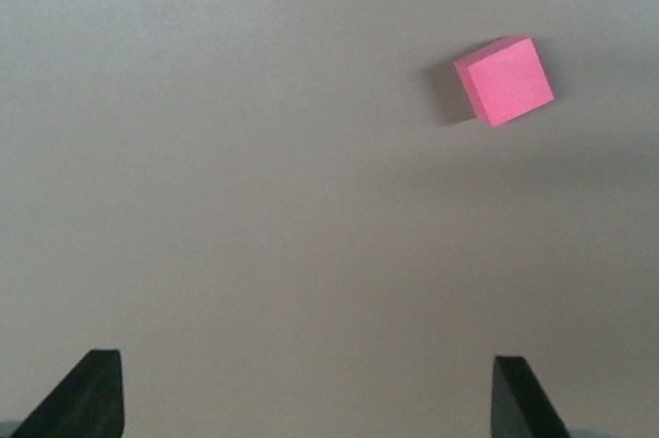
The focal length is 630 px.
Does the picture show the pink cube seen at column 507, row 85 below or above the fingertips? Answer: Above.
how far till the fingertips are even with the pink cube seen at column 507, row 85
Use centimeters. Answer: 38.6 cm.
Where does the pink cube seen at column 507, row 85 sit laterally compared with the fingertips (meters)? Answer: Right by 0.147 m.
